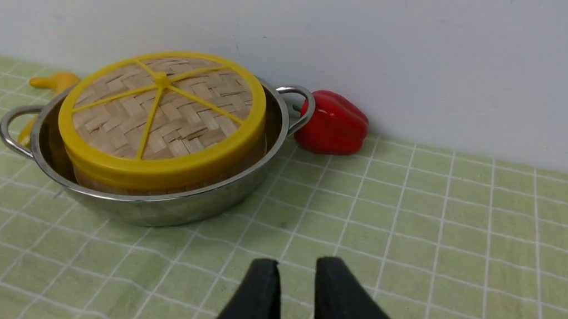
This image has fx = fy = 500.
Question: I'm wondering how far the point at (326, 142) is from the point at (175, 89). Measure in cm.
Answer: 19.2 cm.

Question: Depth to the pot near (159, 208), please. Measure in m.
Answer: 0.481 m.

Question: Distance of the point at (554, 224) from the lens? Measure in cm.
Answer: 55.1 cm.

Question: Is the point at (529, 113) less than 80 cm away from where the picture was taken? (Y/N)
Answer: Y.

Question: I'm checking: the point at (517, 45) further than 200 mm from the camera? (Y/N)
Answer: Y.

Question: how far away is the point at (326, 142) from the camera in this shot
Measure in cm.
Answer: 61.7 cm.

